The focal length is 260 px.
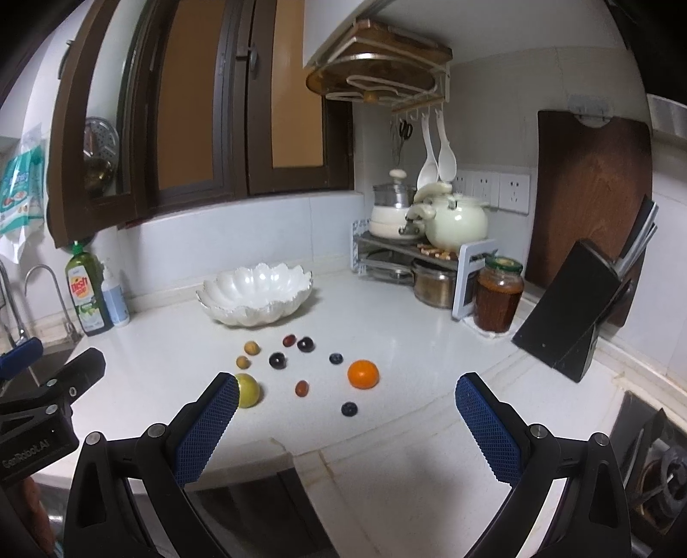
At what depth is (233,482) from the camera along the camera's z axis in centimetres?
24.4

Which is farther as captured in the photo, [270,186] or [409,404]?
[270,186]

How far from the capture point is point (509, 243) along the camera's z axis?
1.786ft

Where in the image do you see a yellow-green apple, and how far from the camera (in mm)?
[249,389], 326 mm

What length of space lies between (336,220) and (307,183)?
0.155 meters

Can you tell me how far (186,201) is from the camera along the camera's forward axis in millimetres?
696

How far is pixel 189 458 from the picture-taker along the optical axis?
6.2 centimetres

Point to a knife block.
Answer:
(576, 313)

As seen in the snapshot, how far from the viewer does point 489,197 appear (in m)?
0.558

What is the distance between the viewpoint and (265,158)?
27.51 inches

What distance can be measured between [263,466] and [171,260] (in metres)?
0.620

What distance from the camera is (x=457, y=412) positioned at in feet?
1.034

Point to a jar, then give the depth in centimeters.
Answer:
(498, 294), 44.9 centimeters

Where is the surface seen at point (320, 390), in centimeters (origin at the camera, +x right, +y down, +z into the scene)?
(-3.9, 14.0, 37.1)

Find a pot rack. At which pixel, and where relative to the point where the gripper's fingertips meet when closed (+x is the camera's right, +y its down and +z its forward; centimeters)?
(414,252), offset (15.5, -13.5, 46.3)

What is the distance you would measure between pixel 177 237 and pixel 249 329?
361 millimetres

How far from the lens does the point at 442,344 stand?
46.9cm

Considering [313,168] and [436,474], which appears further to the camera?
[313,168]

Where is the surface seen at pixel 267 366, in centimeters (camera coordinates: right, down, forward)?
(-13.4, 12.0, 41.9)

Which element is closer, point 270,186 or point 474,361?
point 474,361

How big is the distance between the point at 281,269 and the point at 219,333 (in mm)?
263
